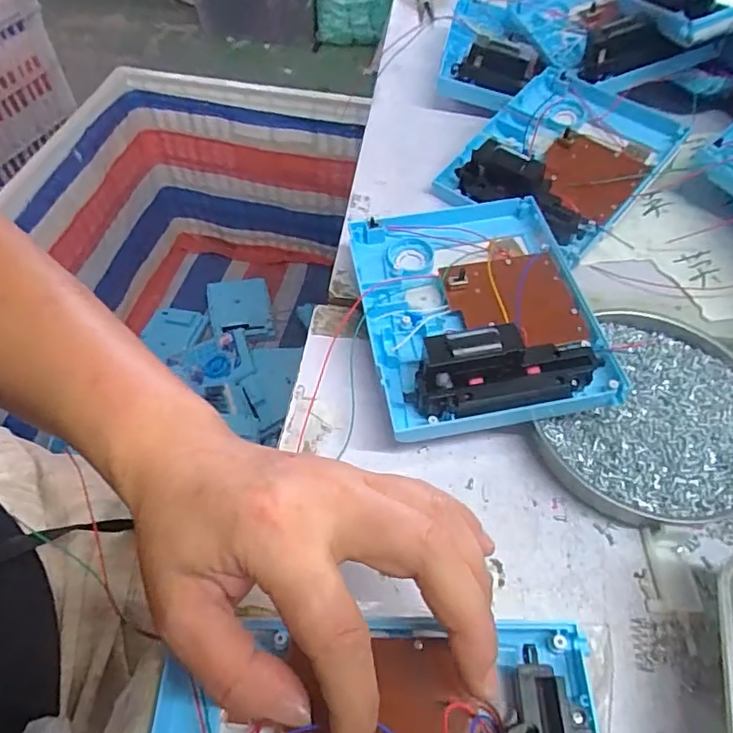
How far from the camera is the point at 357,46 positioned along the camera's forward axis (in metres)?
1.945

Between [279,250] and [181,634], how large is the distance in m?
1.207

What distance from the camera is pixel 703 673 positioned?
25.9 centimetres

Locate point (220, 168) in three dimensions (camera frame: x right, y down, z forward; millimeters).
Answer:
(-312, -421, 1173)

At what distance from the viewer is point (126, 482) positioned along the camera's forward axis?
0.221 m

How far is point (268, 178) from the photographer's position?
1153 mm

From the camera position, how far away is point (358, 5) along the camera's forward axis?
6.022 feet

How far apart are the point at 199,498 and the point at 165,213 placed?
123.9cm

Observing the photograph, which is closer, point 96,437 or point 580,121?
point 96,437

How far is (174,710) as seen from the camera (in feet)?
0.715

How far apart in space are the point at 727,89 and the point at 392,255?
14.43 inches

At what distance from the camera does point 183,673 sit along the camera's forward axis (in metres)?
0.223

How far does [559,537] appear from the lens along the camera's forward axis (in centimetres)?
29.5

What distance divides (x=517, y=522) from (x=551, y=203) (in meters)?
0.230

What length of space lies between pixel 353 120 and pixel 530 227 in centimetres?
73.3

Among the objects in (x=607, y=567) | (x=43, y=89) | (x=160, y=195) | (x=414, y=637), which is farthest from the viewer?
(x=43, y=89)

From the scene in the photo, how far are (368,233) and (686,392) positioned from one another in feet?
0.732

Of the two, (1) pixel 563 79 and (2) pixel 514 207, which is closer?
(2) pixel 514 207

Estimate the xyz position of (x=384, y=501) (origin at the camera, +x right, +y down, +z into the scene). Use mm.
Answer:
(6, 46, 188)

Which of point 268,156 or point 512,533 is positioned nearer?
point 512,533

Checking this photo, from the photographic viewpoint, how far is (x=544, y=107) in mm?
471

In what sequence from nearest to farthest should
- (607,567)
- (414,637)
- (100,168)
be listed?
(414,637) → (607,567) → (100,168)

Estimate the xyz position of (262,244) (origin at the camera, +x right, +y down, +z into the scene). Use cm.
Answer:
(-25.1, -29.3, 132.4)
